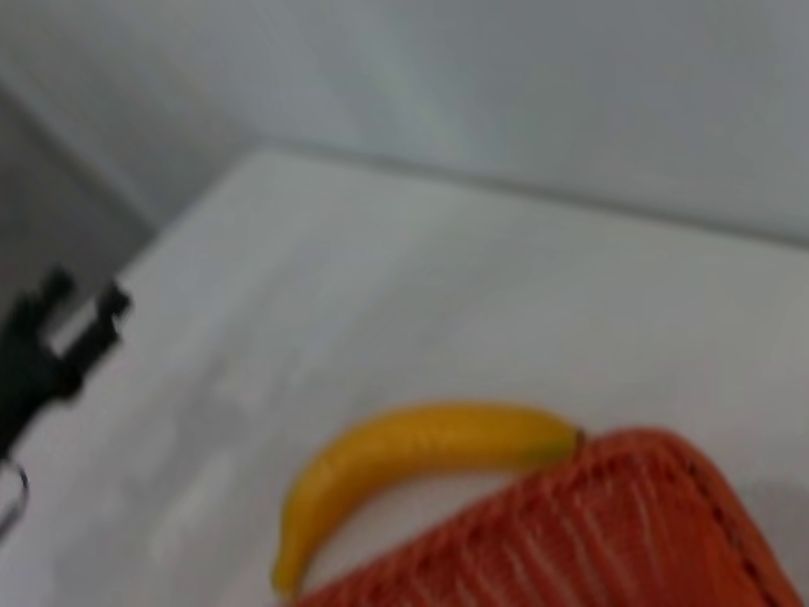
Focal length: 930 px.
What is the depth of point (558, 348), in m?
0.544
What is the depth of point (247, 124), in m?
0.874
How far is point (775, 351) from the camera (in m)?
0.469
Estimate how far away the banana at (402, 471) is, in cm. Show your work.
Physical size ~ 15.9 cm
Opposite edges: (279, 536), (526, 406)
Apparent size = sqrt((526 - 279)**2 + (536 - 406)**2) = 279 px
Distance from the camera = focal length * physical size / apparent size = 930 * 15.9 / 279 = 53.0 cm
